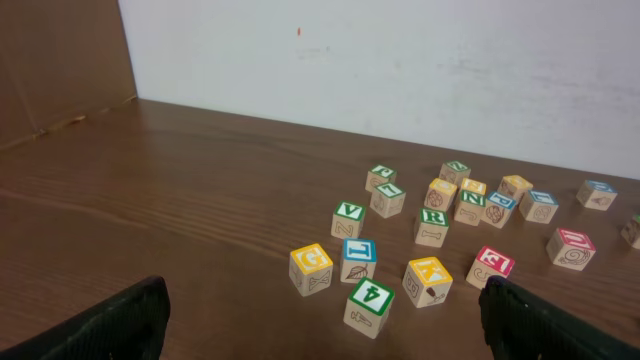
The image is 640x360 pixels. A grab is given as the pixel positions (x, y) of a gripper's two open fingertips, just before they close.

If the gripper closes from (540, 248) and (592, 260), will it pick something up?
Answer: Yes

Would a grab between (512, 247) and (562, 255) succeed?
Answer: No

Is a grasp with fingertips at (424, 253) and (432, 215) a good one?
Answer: Yes

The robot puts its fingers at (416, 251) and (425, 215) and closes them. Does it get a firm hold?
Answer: Yes

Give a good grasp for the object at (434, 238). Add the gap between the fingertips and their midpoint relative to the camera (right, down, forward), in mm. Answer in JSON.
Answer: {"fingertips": [[404, 229], [451, 237]], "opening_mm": 53, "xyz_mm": [121, 61, 372]}

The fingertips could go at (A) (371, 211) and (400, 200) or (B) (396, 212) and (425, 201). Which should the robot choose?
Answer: A

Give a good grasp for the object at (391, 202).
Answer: [[356, 208], [415, 203]]

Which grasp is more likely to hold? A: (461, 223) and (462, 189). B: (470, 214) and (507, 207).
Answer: A

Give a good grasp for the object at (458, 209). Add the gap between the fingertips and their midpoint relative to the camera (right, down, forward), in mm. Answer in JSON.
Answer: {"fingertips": [[457, 189], [511, 228]], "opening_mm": 89, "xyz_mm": [211, 36, 427]}

